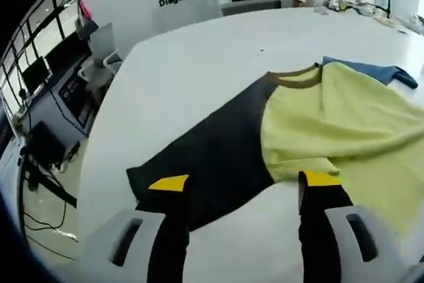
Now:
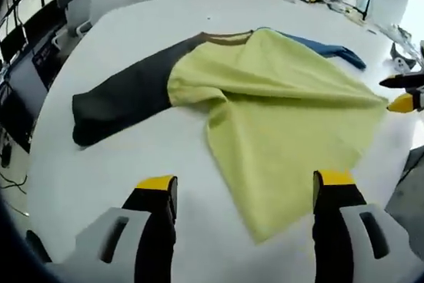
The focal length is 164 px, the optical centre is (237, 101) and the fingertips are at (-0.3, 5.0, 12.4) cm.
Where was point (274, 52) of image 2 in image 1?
[348, 89]
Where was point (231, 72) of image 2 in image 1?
[322, 129]
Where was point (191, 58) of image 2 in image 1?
[273, 113]
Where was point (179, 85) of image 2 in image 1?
[280, 158]
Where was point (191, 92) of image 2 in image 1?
[297, 166]
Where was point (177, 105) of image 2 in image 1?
[280, 180]
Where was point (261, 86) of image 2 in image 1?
[361, 144]
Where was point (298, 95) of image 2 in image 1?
[392, 143]
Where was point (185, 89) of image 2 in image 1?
[290, 164]
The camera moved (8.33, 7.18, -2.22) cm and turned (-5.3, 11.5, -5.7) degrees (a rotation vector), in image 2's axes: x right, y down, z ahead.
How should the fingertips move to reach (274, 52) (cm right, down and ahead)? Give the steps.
Same point in image 1: (348, 89)
Lens distortion: too large to triangulate
Estimated depth ~ 31.1 cm
Right of the camera ~ 7.3 cm
Down from the camera ~ -9.9 cm
From the fingertips = (right, down, depth) - fingertips = (7.3, -9.9, 31.1) - (-0.3, 5.0, 12.4) = (7.6, -14.9, 18.7) cm
Between the fingers? no
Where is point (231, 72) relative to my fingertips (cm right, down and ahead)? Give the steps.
Same point in image 1: (322, 129)
Lens distortion: too large to triangulate
Estimated depth ~ 24.4 cm
Right of the camera = (x - centre x) * depth / focal length = (231 - 237) * 24.4 / 164 = -0.9 cm
Down from the camera = (y - centre y) * depth / focal length = (72 - 101) * 24.4 / 164 = -4.3 cm
From the fingertips = (right, down, depth) - fingertips = (-0.9, -4.3, 24.4) - (-0.3, 5.0, 12.4) = (-0.6, -9.3, 12.0) cm
Between the fingers? no
